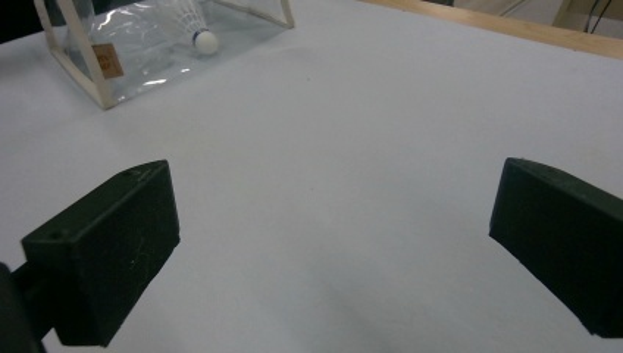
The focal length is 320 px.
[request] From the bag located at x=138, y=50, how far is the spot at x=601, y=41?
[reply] 54.6 cm
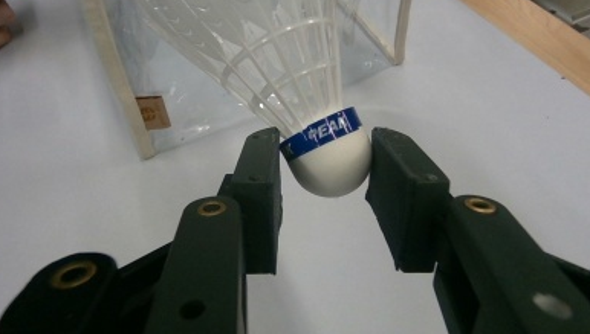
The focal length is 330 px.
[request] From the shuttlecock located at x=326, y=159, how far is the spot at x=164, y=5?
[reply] 6.5 cm
